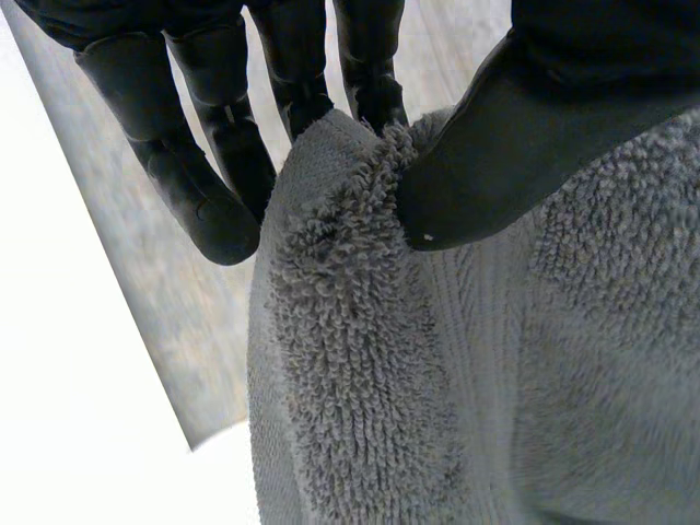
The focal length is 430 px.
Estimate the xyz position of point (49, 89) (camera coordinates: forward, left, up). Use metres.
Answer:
(0.591, 0.419, 0.246)

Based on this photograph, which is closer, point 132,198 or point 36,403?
point 36,403

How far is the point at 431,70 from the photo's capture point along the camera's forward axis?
2.103ft

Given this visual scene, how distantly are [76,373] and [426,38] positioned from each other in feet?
2.162

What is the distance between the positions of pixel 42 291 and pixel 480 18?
2.324 feet

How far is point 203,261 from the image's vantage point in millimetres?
620

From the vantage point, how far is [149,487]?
20.52 inches

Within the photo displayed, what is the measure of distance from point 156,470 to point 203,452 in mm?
61

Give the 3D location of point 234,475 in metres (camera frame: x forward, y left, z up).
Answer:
(0.499, 0.136, -0.245)

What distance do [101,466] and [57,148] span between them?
0.419m

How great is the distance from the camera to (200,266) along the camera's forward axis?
62.0 centimetres

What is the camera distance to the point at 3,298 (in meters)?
0.480

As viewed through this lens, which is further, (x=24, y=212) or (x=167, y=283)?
(x=167, y=283)

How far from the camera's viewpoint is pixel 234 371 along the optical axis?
24.76 inches

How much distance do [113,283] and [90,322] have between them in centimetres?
7.2

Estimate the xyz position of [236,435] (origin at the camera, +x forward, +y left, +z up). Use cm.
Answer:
(59.2, 15.8, -23.5)

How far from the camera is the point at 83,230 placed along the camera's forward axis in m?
0.576

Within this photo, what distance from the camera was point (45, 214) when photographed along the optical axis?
528 mm

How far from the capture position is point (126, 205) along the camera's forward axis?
60.8cm

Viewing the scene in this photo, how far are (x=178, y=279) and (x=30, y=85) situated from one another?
32.1cm
